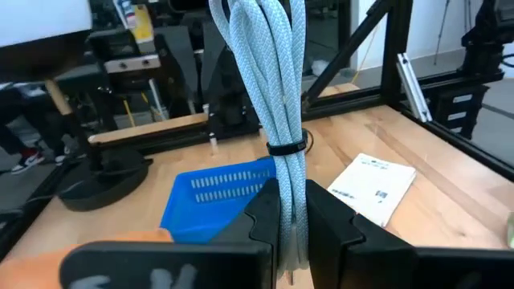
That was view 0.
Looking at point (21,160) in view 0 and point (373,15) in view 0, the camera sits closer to point (373,15) in view 0.
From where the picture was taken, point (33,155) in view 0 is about 2.5 m away.
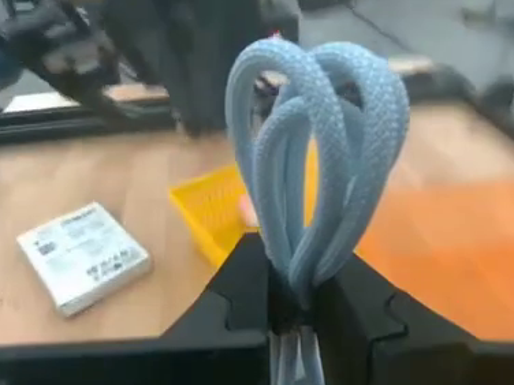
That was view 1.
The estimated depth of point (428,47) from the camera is 3.5 m.
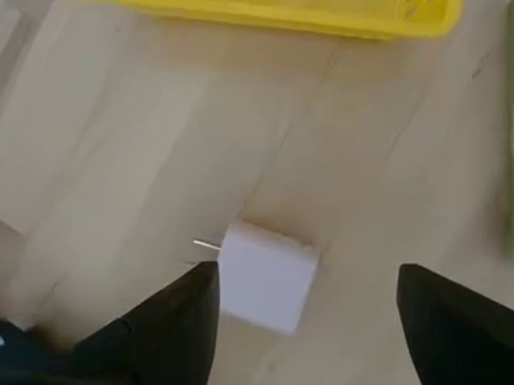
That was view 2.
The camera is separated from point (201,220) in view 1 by 0.4 m.
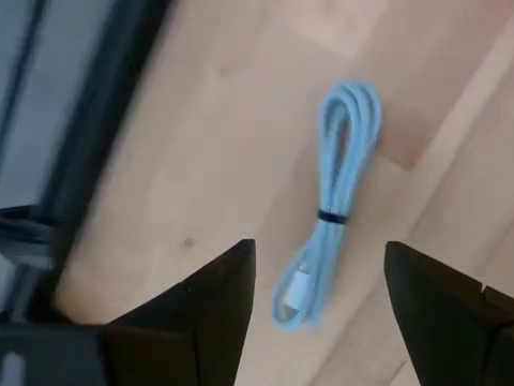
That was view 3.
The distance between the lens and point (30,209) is 0.2 m.
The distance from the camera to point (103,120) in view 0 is 2.1 m.
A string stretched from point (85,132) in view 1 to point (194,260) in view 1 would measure 0.3 m.
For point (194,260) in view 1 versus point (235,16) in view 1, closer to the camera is point (235,16) in view 1.
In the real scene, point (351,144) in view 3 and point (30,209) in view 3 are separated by 0.2 m, point to point.
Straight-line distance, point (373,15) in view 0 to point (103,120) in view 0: 2.1 m.
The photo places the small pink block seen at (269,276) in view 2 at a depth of 0.2 m.
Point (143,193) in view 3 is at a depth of 0.2 m.
